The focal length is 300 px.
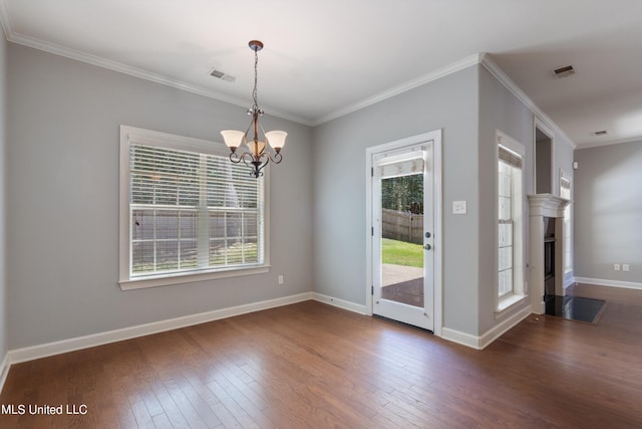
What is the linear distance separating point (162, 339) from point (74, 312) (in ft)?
2.73

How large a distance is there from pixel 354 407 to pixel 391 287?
192 cm

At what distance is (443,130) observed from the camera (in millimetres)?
3271

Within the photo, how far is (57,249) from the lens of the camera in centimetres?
281

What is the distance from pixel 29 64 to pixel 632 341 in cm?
650

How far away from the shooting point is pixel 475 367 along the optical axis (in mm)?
2580

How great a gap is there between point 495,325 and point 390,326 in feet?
3.65

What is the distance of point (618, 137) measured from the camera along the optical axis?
5.71 metres

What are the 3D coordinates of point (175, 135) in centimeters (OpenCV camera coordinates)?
(-171, -93, 351)

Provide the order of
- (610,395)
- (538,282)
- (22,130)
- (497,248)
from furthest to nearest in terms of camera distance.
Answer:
(538,282) → (497,248) → (22,130) → (610,395)

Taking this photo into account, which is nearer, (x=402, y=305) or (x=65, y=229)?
(x=65, y=229)

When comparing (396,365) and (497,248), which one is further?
(497,248)

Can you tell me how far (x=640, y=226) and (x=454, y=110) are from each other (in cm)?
539

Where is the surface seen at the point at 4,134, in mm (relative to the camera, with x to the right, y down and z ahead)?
(-2647, -671, 2514)

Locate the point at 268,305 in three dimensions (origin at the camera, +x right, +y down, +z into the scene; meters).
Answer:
(-0.76, 1.31, 4.33)

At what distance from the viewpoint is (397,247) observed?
3738mm

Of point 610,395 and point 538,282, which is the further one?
point 538,282

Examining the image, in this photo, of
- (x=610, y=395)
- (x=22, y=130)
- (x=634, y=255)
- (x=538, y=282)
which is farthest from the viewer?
(x=634, y=255)

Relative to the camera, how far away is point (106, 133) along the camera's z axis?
10.1ft

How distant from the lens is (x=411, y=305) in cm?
356

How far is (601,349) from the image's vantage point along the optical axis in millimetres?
2957

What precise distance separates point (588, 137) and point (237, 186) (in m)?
6.56

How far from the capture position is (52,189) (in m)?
2.80
